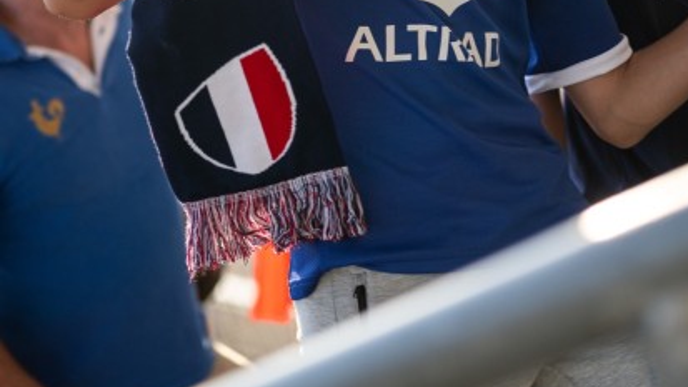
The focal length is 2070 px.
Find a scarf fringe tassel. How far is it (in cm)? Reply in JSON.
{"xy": [272, 219], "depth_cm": 211.1}
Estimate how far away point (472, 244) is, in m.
2.11
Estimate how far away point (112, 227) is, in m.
2.80
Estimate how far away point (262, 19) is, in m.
2.08
